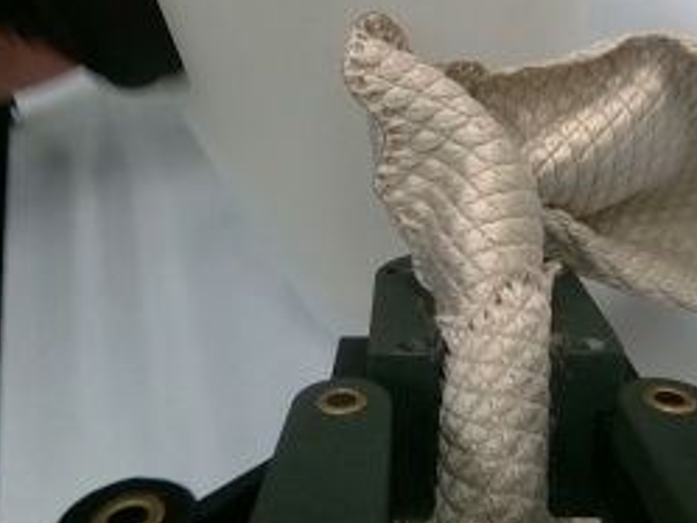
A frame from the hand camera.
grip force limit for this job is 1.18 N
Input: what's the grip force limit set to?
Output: the grip force limit is set to 1.18 N.
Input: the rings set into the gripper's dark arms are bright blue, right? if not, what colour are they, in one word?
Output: gold
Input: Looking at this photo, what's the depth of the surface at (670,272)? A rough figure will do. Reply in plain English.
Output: Looking through the camera, the surface at (670,272) is about 99 mm away.
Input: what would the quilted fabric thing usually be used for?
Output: wiping or protecting from heat
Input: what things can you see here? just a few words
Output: beige quilted cloth, dark gripper, pale backdrop
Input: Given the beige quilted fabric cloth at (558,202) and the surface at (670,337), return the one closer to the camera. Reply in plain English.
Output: Of the beige quilted fabric cloth at (558,202) and the surface at (670,337), nearest the camera position is the beige quilted fabric cloth at (558,202).
